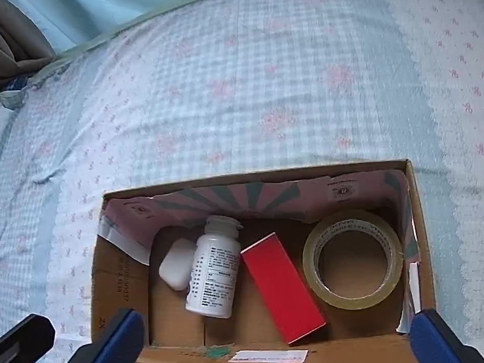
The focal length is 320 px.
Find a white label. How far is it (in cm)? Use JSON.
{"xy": [293, 355], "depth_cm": 25.1}
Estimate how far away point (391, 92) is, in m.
0.353
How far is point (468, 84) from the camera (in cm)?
32.8
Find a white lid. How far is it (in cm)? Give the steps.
Pixel: (218, 224)
Edge pixels: (206, 222), (238, 229)
Size in pixels = sqrt((238 - 206)**2 + (229 - 222)**2) = 33 px
Actual size ~ 3.5 cm
Depth = focal length * actual size / size in pixels = 320 * 3.5 / 33 = 33.9 cm
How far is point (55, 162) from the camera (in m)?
0.493
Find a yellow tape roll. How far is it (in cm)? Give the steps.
Pixel: (352, 219)
Edge pixels: (339, 212), (366, 307)
Size in pixels = sqrt((366 - 339)**2 + (307 - 212)**2) = 99 px
Actual size ~ 9.0 cm
Depth = focal length * actual size / size in pixels = 320 * 9.0 / 99 = 29.1 cm
